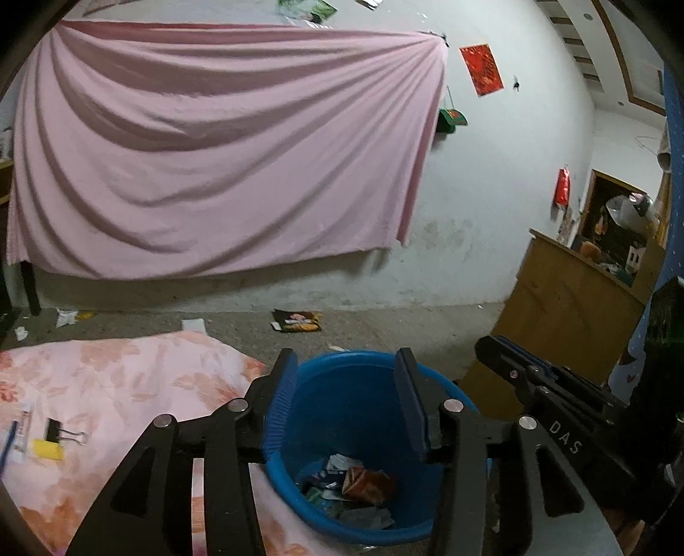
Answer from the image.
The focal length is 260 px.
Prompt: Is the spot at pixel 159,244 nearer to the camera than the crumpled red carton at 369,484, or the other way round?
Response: The crumpled red carton at 369,484

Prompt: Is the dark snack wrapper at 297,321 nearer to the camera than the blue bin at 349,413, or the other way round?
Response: The blue bin

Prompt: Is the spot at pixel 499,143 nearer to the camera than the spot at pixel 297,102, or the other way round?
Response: The spot at pixel 297,102

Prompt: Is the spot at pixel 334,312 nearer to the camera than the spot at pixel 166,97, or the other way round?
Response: The spot at pixel 166,97

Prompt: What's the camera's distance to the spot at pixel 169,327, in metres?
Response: About 0.895 m

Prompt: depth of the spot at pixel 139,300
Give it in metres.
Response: About 0.876 m

